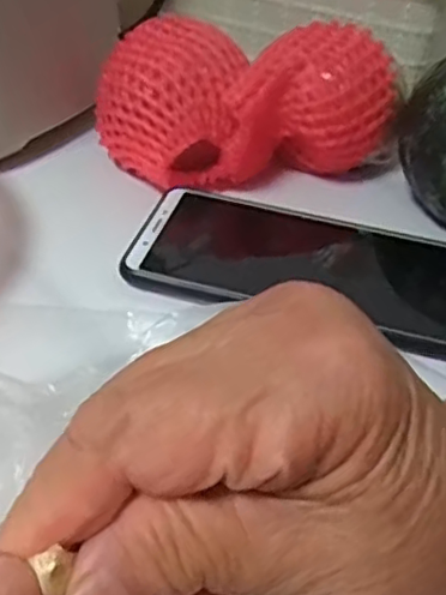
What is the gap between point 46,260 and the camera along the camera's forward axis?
1.090ft

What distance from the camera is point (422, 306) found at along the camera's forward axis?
15.51 inches

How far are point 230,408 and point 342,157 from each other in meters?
0.284

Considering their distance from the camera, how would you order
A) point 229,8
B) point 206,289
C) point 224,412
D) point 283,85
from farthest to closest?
point 229,8 → point 283,85 → point 206,289 → point 224,412

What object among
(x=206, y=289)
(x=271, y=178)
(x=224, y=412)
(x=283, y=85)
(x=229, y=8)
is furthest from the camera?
(x=229, y=8)

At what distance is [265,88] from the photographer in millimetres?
347

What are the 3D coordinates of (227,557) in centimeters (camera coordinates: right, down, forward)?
(0.1, 4.8, 13.8)

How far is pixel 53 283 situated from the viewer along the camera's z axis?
0.323 m

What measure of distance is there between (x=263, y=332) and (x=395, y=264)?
10.53 inches

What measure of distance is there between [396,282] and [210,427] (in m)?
0.291

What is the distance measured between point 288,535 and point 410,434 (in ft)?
0.099

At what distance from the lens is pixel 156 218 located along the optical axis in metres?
0.344

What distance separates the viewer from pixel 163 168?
35.6cm

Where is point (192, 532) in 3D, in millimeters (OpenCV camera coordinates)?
(-6, 43, 137)

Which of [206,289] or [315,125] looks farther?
[315,125]

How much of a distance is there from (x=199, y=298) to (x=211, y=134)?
0.096 m

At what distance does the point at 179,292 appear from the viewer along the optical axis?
1.025ft

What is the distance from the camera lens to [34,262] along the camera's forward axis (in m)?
0.331

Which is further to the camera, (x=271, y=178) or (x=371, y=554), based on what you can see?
(x=271, y=178)

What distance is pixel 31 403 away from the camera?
215 mm

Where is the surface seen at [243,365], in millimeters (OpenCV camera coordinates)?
(4, 13, 136)

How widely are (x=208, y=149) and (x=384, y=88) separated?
9.7 centimetres

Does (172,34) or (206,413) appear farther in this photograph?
(172,34)
